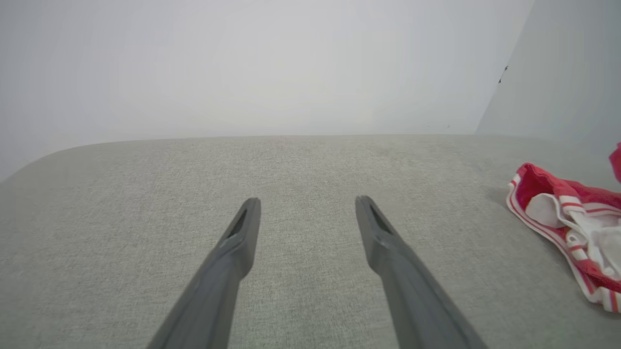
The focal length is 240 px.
Q: How far is the garment at column 572, row 213 from me, looking through this camera? (Unit: m) Answer in a sentence.
A: The depth is 0.209 m.
Q: How far is pixel column 148, row 291 from me, looking through this camera? (Unit: m) Answer in a sentence.
A: The depth is 0.179 m.
Q: How far is pixel column 94, row 279 from me, looking through this camera? (Unit: m) Answer in a sentence.
A: The depth is 0.184 m.
Q: How far is pixel column 123, row 153 from me, looking through this camera? (Unit: m) Answer in a sentence.
A: The depth is 0.361 m.
Q: How far is pixel column 439, row 163 from me, looking through this camera? (Unit: m) Answer in a sentence.
A: The depth is 0.357 m.
Q: How far is pixel column 73, row 295 from me, looking through this camera? (Unit: m) Answer in a sentence.
A: The depth is 0.173 m.
Q: Give me the range from the camera to pixel column 423, row 197. (Unit: m) Answer in a sentence.
A: That's 0.283 m.
